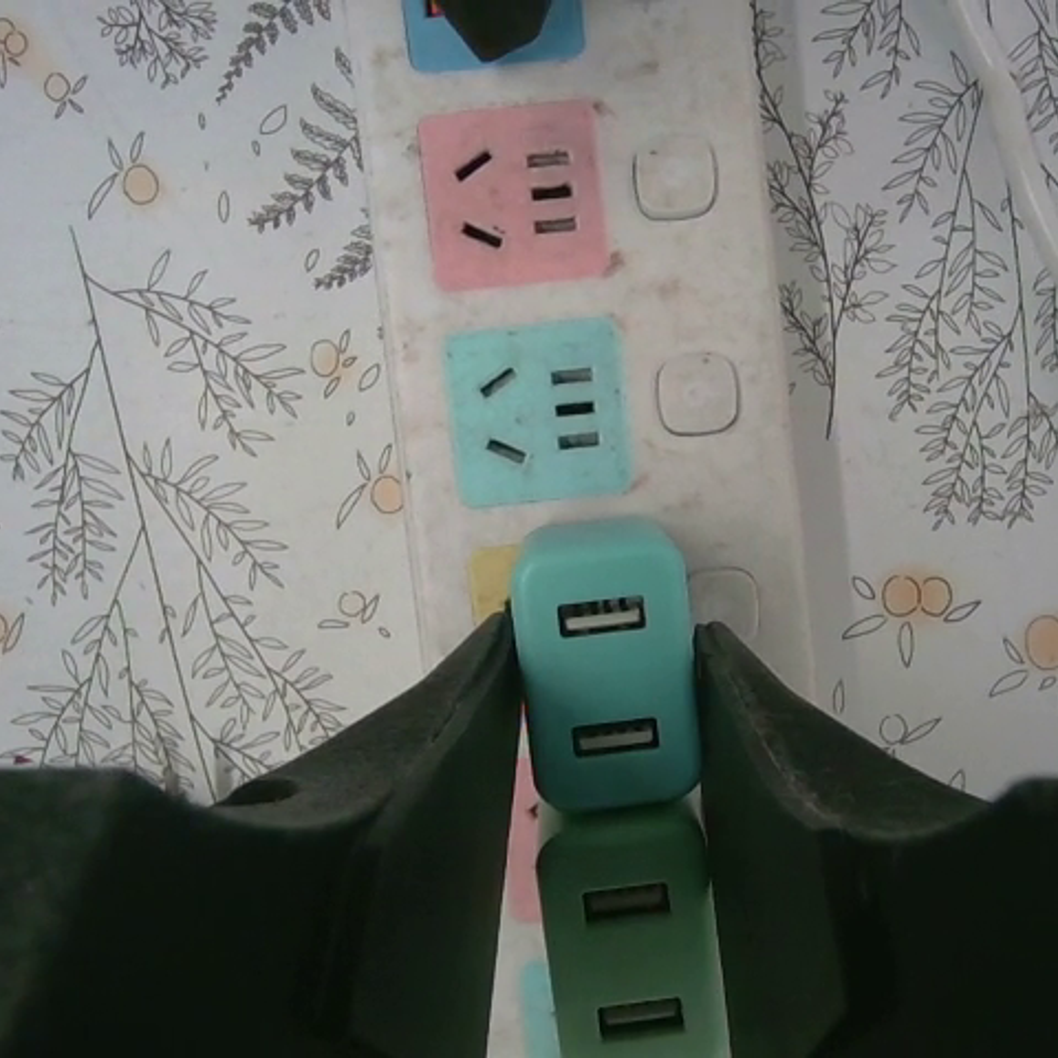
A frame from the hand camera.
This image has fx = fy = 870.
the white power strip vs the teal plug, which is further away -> white power strip
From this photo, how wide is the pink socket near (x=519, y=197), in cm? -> 3.3
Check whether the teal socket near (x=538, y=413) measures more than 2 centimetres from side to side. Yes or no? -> yes
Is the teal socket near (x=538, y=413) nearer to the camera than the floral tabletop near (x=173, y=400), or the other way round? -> teal socket
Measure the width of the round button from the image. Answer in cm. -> 1.6
